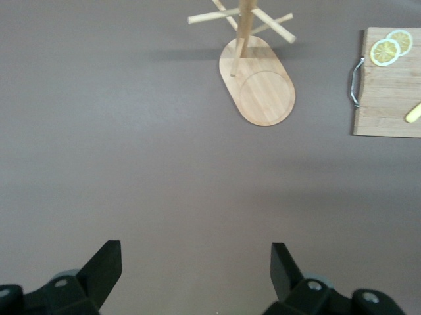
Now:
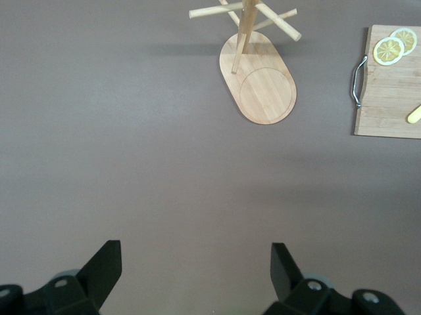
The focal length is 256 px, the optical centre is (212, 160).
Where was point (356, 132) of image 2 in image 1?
[355, 132]
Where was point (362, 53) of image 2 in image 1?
[359, 54]
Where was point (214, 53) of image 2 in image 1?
[213, 57]
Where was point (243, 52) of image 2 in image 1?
[242, 56]
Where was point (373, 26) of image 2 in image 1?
[369, 28]
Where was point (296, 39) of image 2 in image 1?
[290, 41]
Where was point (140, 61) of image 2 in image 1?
[142, 66]
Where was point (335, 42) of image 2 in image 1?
[332, 45]
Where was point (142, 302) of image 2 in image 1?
[146, 303]
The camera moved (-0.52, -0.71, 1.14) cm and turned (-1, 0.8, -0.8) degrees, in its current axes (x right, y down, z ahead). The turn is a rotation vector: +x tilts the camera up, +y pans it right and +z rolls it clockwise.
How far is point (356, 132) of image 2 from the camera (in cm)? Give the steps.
Same point in image 1: (355, 132)
Lens distortion: small
With the camera's turn undone = (355, 132) rotated by (1, -0.8, 0.8) degrees = (351, 130)
Disparity in x = 351 − 356 = -5 px, too small to triangulate
Estimated depth ≈ 58.4 cm
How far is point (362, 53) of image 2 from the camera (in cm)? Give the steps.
Same point in image 1: (359, 54)
Lens distortion: small
With the camera's turn undone = (359, 54) rotated by (1, -0.8, 0.8) degrees = (357, 52)
Disparity in x = 357 − 362 = -5 px, too small to triangulate
Estimated depth ≈ 56.9 cm
